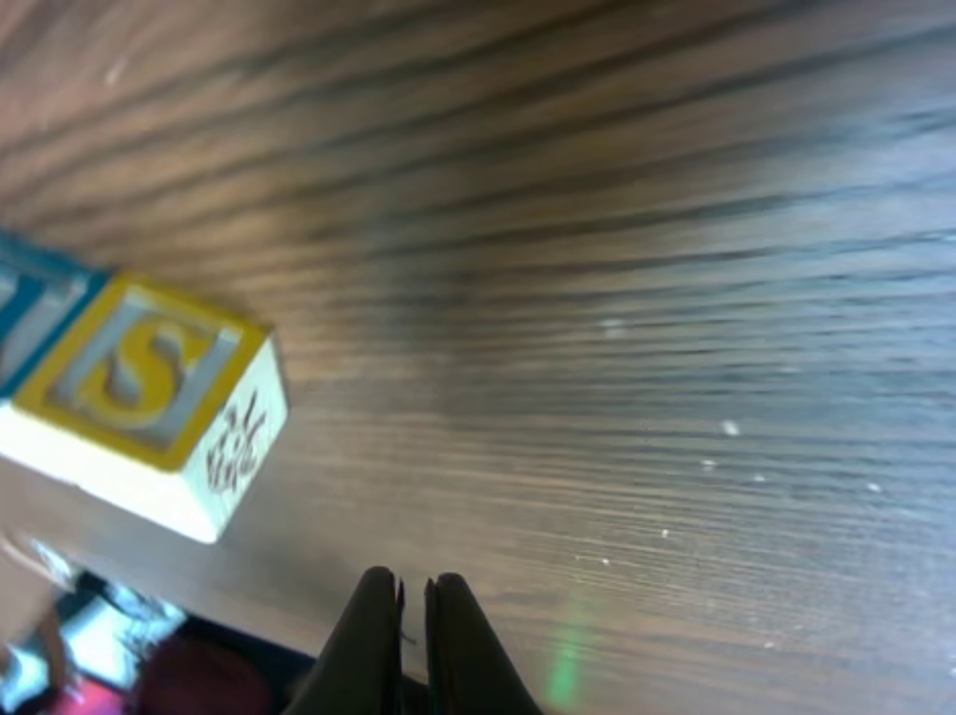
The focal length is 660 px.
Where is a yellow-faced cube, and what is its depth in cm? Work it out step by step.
Pixel: (155, 388)
Opposite edges: (49, 352), (266, 451)
Size in pixels = √((266 - 49)² + (451 - 352)²) = 239 px
Actual size ≈ 4.1 cm
Depth = focal length × actual size / size in pixels = 660 × 4.1 / 239 = 11.3 cm
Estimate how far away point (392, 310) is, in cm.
9.4
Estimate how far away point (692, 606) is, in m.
0.138
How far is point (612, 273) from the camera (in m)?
0.072
